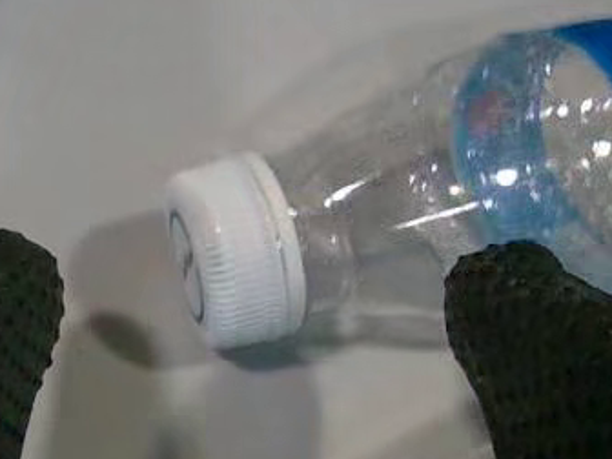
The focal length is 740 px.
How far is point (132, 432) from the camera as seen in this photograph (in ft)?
0.43

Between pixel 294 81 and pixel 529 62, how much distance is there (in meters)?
0.07

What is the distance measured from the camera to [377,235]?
0.465 ft

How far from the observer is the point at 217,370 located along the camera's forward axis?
14.3 cm

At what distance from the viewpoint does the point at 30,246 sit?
0.09 m

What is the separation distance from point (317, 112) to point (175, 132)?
36mm

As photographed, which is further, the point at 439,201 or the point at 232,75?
the point at 232,75

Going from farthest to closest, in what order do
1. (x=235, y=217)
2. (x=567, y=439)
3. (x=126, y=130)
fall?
(x=126, y=130) → (x=235, y=217) → (x=567, y=439)

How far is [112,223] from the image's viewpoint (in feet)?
0.49

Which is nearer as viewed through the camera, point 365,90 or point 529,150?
point 529,150

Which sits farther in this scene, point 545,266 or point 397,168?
point 397,168

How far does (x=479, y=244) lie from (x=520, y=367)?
4.9cm

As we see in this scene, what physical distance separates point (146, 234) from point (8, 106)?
0.146 ft

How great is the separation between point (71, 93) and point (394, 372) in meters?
0.09

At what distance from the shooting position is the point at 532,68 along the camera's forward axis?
0.438 ft

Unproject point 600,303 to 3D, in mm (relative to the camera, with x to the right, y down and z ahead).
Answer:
(31, 8, 84)

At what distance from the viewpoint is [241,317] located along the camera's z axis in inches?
4.99

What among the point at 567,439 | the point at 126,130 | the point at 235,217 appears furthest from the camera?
the point at 126,130

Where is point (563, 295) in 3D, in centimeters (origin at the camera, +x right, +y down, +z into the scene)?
(2.8, 0.7, 8.5)

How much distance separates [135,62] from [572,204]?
10.2 centimetres

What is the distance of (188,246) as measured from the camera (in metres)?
0.13

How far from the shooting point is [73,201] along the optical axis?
0.15m

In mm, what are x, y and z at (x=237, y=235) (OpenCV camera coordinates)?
(-12, 1, 122)
